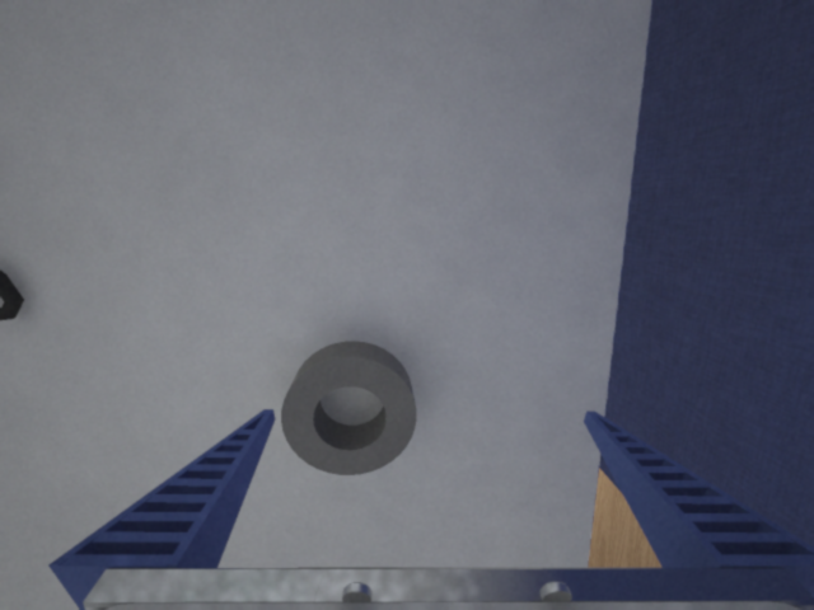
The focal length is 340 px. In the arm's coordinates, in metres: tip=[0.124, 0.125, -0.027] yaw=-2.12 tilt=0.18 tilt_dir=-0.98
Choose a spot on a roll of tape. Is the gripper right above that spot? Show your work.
Roll of tape: pixel (347, 440)
Spot straight below the gripper: (413, 350)
Gap right in the picture ≈ -0.032 m
Gap up in the picture ≈ -0.040 m
Picture right, in the arm's axes = (cos(yaw), sin(yaw)) = (cos(-2.12), sin(-2.12)) = (-0.522, -0.853)
Picture up, in the arm's axes = (-sin(yaw), cos(yaw)) = (0.853, -0.522)
Move = gap right × picture right + gap up × picture up = -0.032 × (-0.522, -0.853) + (-0.040) × (0.853, -0.522) = (-0.017, 0.048) m
Goal = tip + move = (0.124, 0.125) + (-0.017, 0.048) = (0.107, 0.173) m
Distance to move = √((-0.017)² + 0.048²) = 0.051 m
Lined up (within 0.02 m)? 0.051 ≥ 0.02, so no
